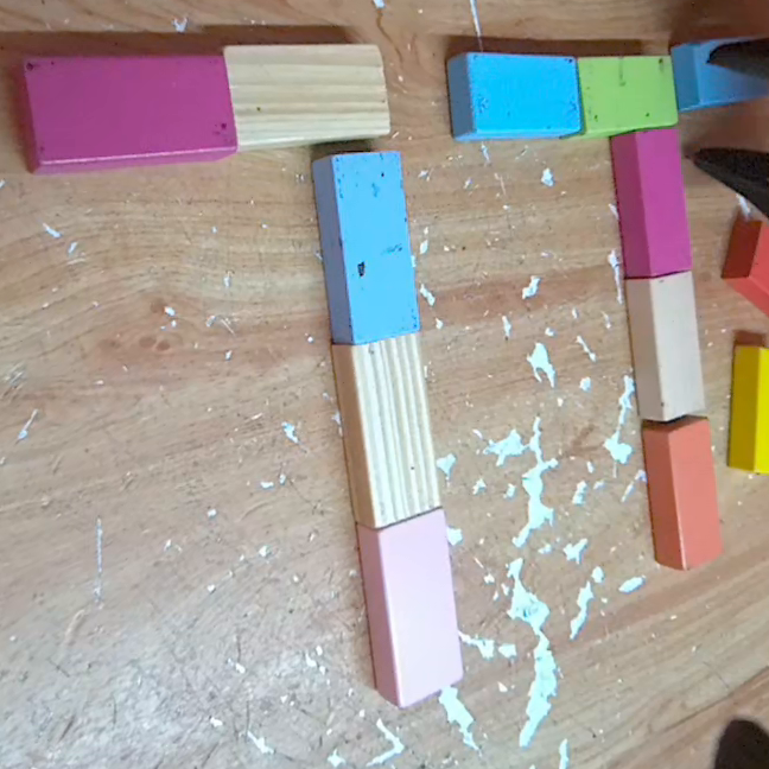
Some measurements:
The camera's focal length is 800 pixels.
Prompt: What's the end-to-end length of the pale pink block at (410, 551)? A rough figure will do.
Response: 61 mm

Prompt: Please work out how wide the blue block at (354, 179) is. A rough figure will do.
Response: 32 mm

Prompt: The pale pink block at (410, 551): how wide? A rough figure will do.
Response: 34 mm

